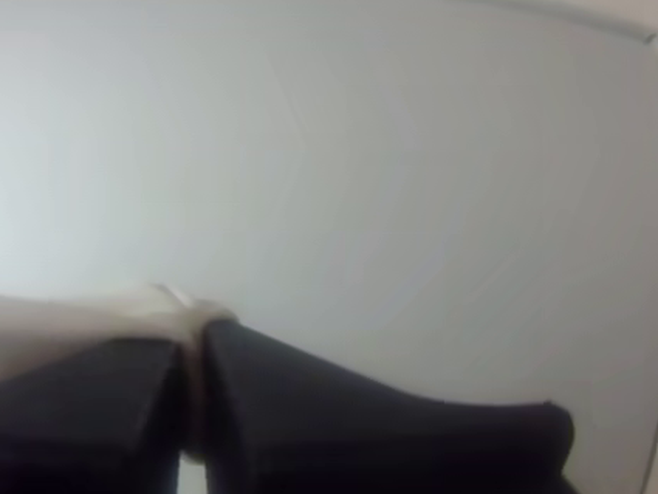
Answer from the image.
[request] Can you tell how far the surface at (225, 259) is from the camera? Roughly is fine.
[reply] 27 inches
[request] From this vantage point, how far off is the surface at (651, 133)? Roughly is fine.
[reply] 29 inches
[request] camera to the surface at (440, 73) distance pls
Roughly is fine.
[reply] 29 inches
